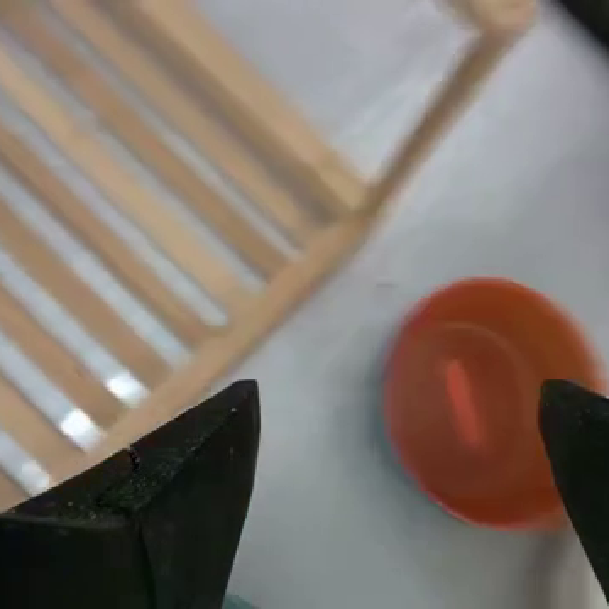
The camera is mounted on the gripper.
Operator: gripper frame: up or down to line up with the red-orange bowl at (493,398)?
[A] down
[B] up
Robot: A
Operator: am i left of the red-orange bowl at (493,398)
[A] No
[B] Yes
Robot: B
